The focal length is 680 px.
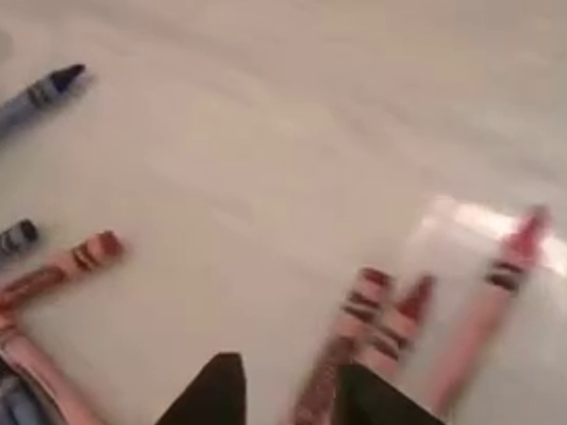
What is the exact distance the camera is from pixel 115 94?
0.874 feet

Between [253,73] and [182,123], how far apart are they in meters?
0.031

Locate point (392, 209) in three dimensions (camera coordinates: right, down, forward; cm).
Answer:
(3.3, -0.1, 21.0)

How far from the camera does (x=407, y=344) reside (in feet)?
0.632

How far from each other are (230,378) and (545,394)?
0.369ft

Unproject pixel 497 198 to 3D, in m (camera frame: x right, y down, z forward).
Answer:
(0.060, -0.003, 0.200)

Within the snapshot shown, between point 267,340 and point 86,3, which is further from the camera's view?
point 86,3

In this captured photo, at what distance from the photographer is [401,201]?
0.210 m

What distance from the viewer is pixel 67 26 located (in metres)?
0.290

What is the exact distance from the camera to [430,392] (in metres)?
0.186

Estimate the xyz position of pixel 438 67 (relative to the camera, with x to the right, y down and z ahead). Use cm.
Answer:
(4.8, -4.5, 22.1)

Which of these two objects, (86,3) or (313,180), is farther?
(86,3)

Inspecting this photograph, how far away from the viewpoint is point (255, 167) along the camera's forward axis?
0.763 feet

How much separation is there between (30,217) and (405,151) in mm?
147

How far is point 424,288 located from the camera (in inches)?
7.75

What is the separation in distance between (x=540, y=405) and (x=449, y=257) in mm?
47

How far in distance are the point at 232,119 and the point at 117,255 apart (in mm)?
63

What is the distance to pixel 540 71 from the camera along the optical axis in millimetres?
209

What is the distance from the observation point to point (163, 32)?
0.880ft

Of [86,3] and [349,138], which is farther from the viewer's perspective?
[86,3]
